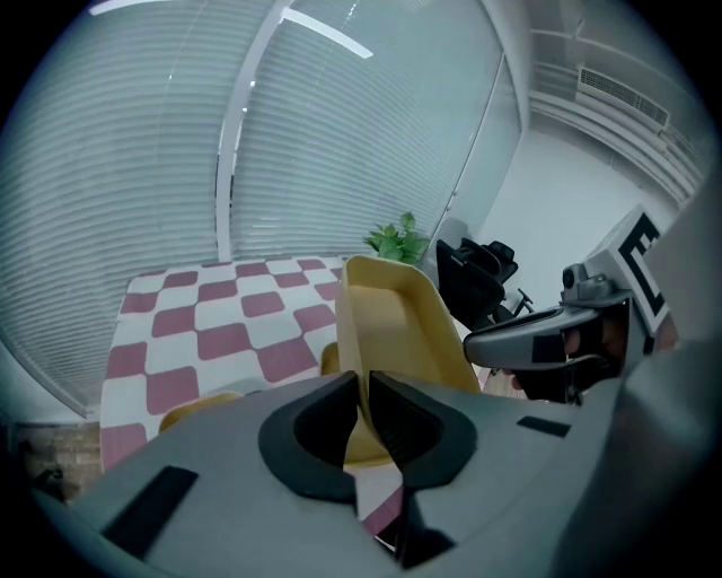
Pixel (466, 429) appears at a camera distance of 0.041 m.
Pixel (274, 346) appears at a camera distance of 0.254 m.
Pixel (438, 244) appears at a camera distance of 0.944 m.
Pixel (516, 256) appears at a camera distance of 1.436 m.
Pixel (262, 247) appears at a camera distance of 0.457 m.
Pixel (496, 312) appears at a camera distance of 1.482 m.
